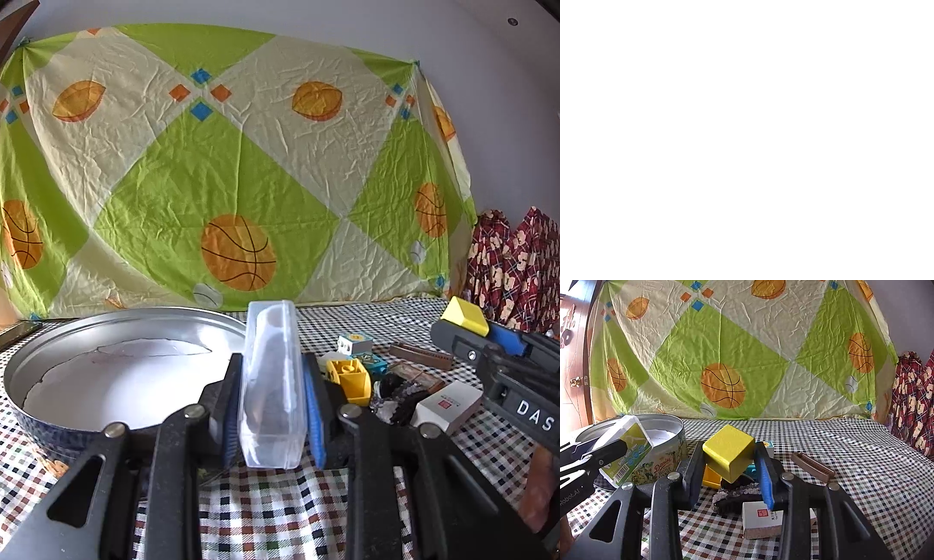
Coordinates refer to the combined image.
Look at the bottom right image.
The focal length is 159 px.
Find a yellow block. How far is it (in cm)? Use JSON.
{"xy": [729, 455], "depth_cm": 9.4}
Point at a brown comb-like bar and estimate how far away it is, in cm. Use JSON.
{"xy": [813, 467], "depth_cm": 23.0}
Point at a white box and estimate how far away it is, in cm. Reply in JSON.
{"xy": [762, 523], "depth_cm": 12.3}
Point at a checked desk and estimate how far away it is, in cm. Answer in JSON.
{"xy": [857, 472], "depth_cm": 20.1}
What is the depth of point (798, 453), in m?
0.289
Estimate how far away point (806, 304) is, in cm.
44.3
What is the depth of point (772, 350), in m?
0.497
